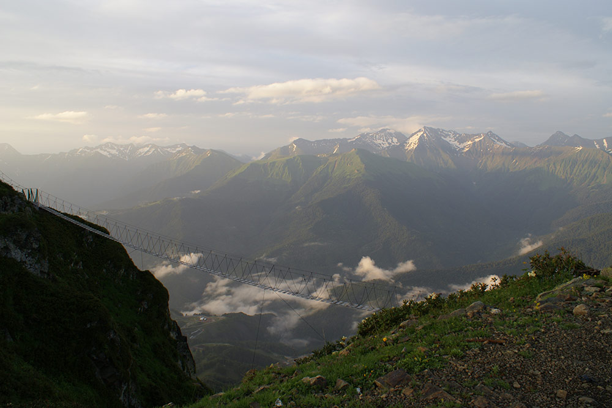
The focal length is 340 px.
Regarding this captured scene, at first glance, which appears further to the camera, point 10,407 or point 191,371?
point 191,371

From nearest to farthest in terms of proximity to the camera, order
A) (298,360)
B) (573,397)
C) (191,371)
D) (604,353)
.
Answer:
(573,397) < (604,353) < (298,360) < (191,371)

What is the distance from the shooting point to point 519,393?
24.5ft

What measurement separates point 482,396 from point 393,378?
6.76 ft

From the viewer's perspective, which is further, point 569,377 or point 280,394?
point 280,394

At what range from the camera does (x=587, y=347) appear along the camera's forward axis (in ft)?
29.0

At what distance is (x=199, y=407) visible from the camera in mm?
11078

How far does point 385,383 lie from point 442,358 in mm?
1951

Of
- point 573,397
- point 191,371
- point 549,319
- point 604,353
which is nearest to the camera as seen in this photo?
point 573,397

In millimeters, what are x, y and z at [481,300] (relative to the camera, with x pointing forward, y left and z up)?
(13805, -7232, -3974)

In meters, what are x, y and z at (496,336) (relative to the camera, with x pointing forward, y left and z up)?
(10.15, -5.74, -4.01)

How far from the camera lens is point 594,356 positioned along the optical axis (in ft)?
27.8

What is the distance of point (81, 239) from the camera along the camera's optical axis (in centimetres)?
3531

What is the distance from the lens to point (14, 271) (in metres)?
22.9

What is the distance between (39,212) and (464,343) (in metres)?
39.4

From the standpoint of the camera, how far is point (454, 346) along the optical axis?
9.90 m

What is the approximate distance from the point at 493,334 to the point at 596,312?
324cm

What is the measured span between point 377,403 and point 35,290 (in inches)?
990

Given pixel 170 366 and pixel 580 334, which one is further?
pixel 170 366

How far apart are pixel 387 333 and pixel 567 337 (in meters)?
5.91

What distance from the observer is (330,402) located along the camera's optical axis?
8289mm

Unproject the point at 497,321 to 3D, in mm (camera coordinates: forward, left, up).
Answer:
(11180, -6366, -3911)

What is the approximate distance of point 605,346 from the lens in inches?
346
